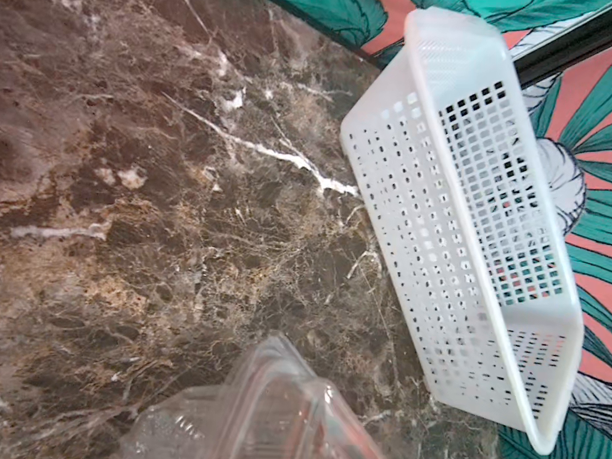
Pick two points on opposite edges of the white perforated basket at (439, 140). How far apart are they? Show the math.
True size ≈ 30.5 cm
Opposite edges: (405, 30), (526, 433)
Size in pixels = √((526 - 405)² + (433 - 30)²) = 421 px
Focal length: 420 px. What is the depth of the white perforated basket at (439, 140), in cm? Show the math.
Distance from the camera = focal length · true size / size in pixels = 420 · 30.5 / 421 = 30.4 cm
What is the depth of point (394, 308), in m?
0.405
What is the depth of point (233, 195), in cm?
28.8
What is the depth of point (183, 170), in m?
0.262
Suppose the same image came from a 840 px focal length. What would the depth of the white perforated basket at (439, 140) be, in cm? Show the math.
Distance from the camera = focal length · true size / size in pixels = 840 · 30.5 / 421 = 60.9 cm
